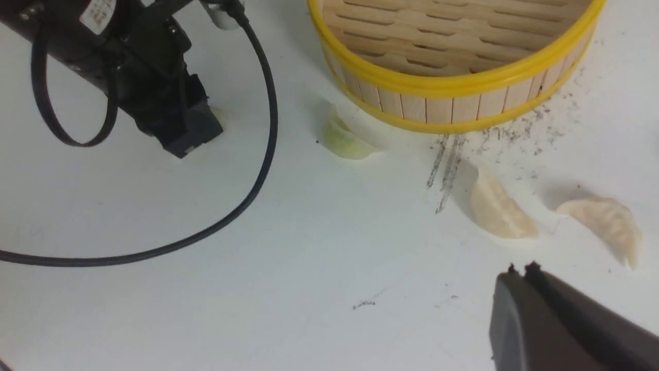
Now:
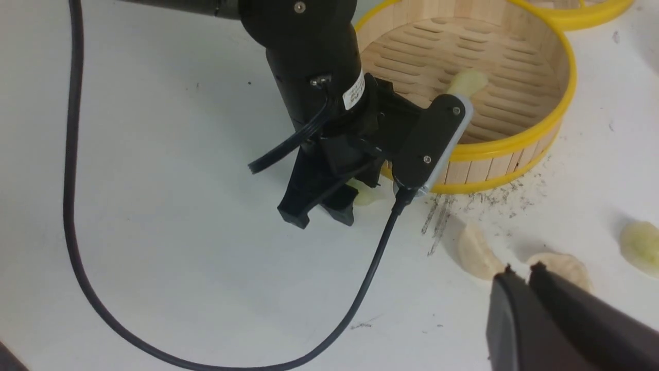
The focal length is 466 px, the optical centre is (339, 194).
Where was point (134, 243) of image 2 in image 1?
[105, 229]
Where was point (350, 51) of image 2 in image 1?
moved
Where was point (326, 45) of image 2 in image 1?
moved
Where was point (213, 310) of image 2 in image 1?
[197, 299]
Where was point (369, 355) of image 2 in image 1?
[374, 338]
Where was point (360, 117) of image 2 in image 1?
moved
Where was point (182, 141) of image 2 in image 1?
hidden
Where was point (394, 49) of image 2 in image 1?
out of view
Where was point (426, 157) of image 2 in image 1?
moved
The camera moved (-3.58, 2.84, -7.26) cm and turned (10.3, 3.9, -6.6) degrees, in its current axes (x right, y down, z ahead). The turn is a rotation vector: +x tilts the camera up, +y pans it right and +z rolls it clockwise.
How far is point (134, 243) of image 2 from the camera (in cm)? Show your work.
Same point in image 1: (105, 229)
Lens distortion: small
Corrected for the turn = (105, 229) rotated by (-10.3, -3.9, 6.6) degrees = (49, 287)
Disparity in x = 49 - 134 = -85 px
Pixels from centre = 49 - 339 = -290 px
Depth = (focal length * move right - pixels from centre * move ahead) / disparity = (466 * (-3.58) - (-290) * (-7.26)) / (-85) = (-1668.28 - 2105.4) / (-85) = -3773.68 / (-85) = 44.4 cm
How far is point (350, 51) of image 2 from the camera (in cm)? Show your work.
Same point in image 1: it moved, so can't triangulate
Estimated depth: about 27.2 cm
